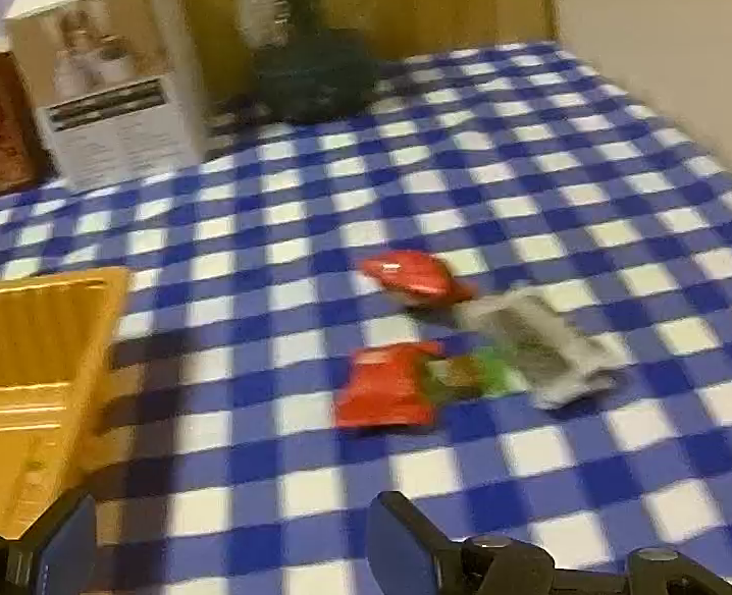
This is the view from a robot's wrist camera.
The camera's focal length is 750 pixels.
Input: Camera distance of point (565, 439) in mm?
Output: 358
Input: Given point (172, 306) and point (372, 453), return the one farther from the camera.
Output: point (172, 306)
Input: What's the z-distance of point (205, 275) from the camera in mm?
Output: 524
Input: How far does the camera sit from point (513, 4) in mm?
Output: 797
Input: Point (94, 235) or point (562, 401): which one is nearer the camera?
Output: point (562, 401)
